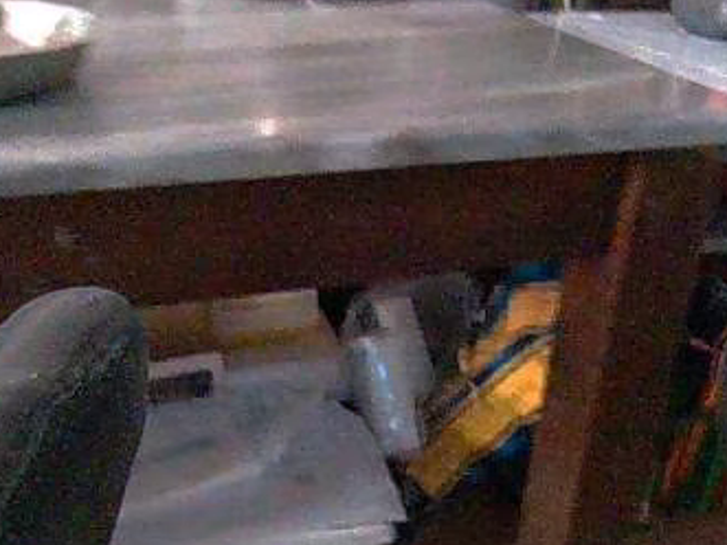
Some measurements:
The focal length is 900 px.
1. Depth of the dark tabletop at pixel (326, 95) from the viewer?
Around 49.3 cm.
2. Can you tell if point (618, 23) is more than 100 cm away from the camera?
No.
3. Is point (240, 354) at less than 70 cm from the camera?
No.
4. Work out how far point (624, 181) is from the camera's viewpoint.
Maybe 53.6 cm.
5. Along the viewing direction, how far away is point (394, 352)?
It's about 106.4 cm away.
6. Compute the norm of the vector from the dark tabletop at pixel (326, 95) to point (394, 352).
Close to 60.6 cm.
